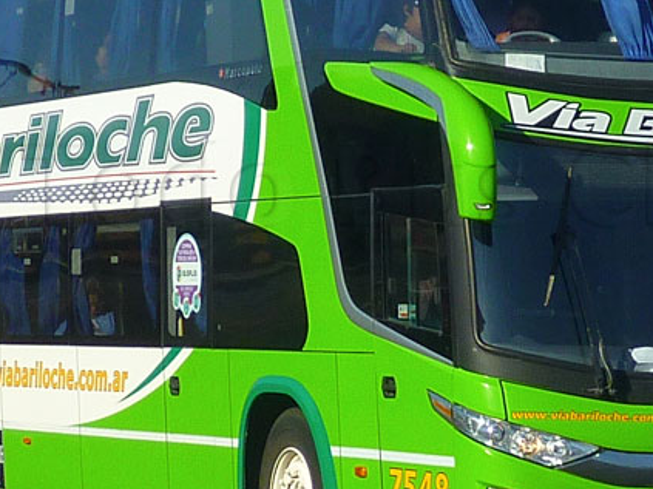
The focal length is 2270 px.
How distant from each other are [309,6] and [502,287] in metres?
2.55

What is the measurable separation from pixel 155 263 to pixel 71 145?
1.43 metres

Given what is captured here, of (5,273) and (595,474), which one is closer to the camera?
(595,474)

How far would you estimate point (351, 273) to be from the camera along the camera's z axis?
42.6 feet

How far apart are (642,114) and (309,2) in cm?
241

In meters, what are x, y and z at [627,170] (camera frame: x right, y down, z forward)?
(1.61, -0.40, 12.07)

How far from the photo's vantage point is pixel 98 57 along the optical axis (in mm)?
16075

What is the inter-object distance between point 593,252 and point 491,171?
0.86 metres

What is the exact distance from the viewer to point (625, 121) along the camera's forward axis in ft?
39.5

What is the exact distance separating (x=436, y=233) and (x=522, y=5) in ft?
4.51

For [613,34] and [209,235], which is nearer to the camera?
[613,34]

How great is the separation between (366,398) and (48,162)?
15.4 feet

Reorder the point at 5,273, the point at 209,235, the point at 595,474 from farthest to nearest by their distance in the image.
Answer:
the point at 5,273, the point at 209,235, the point at 595,474

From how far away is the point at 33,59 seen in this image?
17.0 meters

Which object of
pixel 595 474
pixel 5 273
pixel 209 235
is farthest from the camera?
pixel 5 273

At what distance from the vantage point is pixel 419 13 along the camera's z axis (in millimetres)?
12406

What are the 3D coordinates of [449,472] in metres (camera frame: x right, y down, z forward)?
(0.65, 1.21, 12.00)

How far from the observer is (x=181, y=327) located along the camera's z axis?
1506cm

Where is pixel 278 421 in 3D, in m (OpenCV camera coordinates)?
(-0.29, 1.09, 13.92)

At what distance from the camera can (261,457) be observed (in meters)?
14.2

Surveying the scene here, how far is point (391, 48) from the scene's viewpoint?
41.6 feet

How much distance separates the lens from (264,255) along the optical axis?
13946mm
